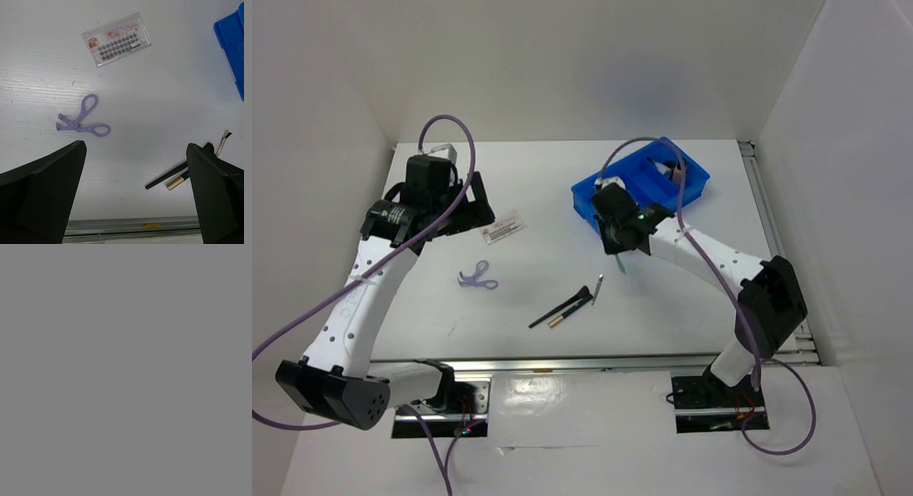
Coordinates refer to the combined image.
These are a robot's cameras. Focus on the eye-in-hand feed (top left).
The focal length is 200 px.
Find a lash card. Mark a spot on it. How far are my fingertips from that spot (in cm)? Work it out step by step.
Where the fingertips would meet: pixel (134, 146), depth ≈ 14.9 cm
Lash card: pixel (116, 40), depth ≈ 37.7 cm
Ahead = object depth - fingertip depth = 37.7 - 14.9 = 22.8 cm
Right of the fingertips ≈ -4.5 cm
Down from the fingertips ≈ -17.5 cm
Total distance = √(ahead² + right² + down²) = √(22.8² + (-4.5)² + (-17.5)²) = 29.1 cm
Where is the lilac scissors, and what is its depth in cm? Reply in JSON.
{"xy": [73, 124], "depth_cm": 37.2}
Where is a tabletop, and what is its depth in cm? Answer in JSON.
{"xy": [183, 101], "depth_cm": 42.6}
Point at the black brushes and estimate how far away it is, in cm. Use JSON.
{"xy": [162, 178], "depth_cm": 42.8}
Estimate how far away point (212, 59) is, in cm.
43.1
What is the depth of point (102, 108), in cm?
38.6
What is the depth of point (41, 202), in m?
0.088
